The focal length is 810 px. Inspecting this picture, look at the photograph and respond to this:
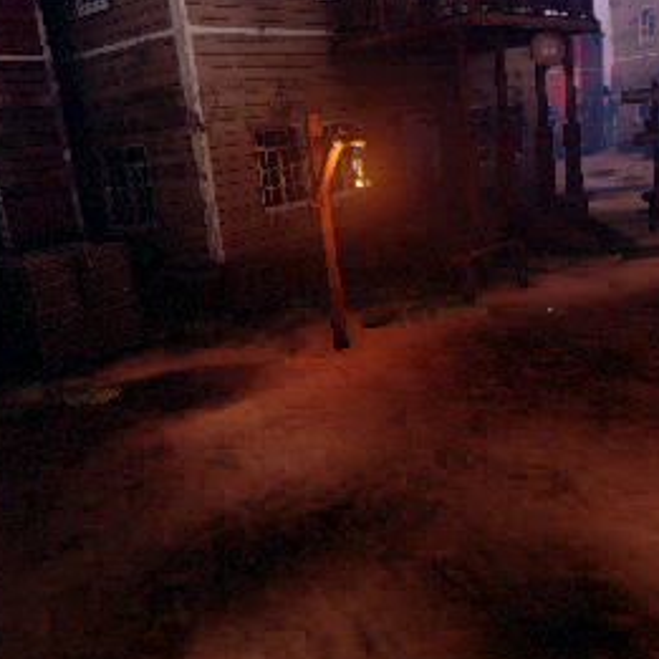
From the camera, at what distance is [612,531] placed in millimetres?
5901

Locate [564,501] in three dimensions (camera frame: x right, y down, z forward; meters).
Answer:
(1.88, 1.39, 6.47)

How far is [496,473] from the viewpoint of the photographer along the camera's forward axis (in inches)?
282

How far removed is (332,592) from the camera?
559 centimetres

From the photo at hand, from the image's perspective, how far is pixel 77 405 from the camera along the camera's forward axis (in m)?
10.8

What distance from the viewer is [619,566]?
546 centimetres

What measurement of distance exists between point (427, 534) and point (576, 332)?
237 inches

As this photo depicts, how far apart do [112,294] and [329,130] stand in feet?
19.2

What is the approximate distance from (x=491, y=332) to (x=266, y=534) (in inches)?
249

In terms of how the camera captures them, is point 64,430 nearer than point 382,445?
No

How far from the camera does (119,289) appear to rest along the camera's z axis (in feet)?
44.1

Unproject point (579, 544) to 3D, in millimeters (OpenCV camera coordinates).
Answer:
(1800, 1559, 5800)

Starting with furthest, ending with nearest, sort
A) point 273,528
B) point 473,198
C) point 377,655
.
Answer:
point 473,198
point 273,528
point 377,655

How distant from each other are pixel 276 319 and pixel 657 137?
1160cm

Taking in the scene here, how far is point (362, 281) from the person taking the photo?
1655cm

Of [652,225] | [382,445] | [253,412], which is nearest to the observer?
[382,445]

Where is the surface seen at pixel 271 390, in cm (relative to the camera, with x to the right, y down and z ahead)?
(-76, 80, 1045)

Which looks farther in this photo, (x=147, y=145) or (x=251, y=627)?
(x=147, y=145)

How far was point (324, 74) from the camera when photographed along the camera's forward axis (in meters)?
16.1

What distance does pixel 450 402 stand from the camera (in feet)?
29.9

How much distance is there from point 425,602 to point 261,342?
7841 mm

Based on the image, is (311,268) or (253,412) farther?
(311,268)

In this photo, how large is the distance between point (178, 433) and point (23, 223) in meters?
6.92
